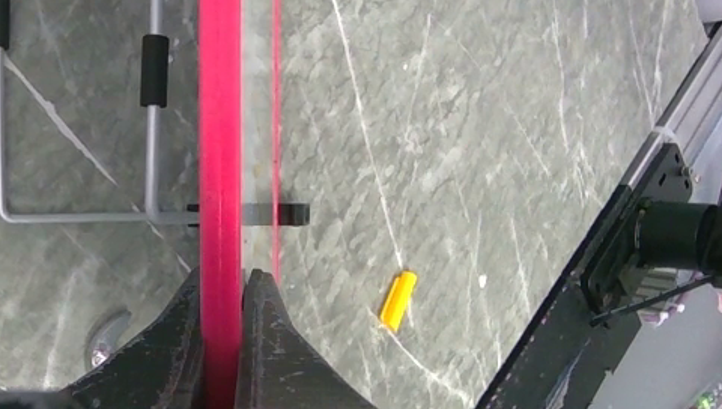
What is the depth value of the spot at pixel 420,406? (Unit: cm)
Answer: 49.2 centimeters.
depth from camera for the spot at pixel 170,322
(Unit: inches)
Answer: 4.1 inches.
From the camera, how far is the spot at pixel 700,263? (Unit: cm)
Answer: 61.8 centimeters.
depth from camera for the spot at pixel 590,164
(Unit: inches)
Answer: 24.6 inches.
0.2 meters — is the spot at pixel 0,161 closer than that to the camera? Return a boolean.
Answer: False
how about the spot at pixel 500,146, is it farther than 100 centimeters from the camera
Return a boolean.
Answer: False
